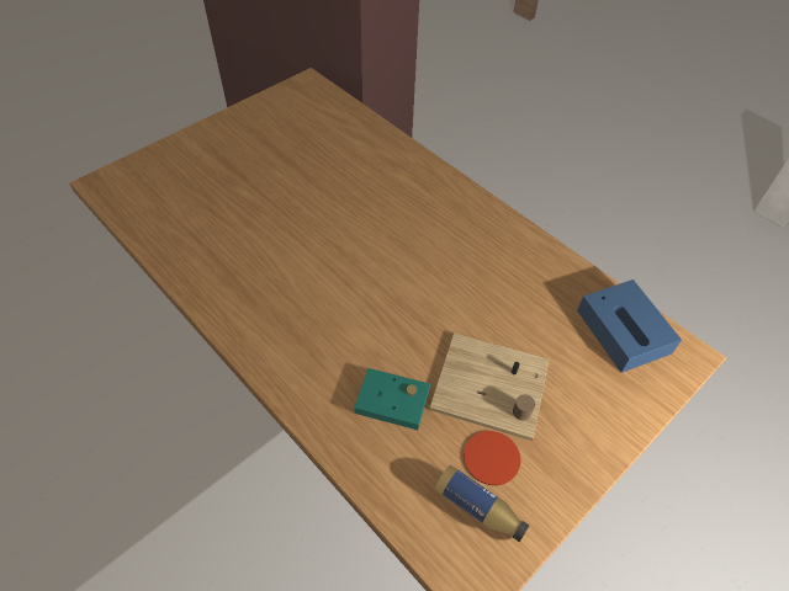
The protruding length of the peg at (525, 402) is 3cm.
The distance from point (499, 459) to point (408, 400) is 18cm.
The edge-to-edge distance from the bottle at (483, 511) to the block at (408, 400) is 9cm.
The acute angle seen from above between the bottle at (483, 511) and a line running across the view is 36°.
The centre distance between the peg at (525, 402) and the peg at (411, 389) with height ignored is 20cm.
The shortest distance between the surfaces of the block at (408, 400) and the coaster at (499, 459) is 9cm.
